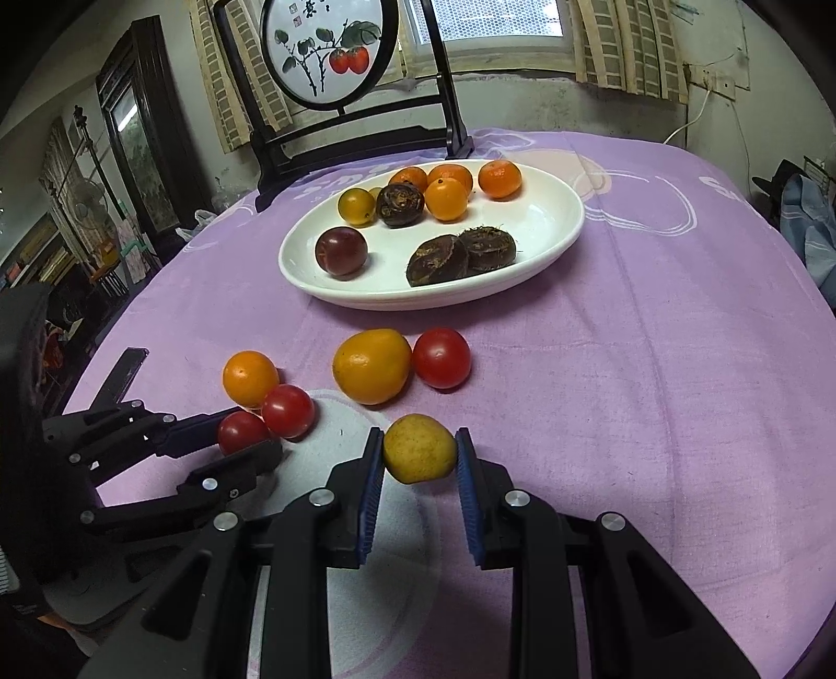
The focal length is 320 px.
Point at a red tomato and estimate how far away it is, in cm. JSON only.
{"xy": [442, 352], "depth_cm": 15.6}
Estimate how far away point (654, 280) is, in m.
0.180
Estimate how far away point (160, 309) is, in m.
0.318
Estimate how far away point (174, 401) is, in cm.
20.5
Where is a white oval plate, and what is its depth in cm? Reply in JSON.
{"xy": [544, 218], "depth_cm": 24.5}
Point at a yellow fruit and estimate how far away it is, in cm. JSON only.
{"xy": [419, 451], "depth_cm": 10.5}
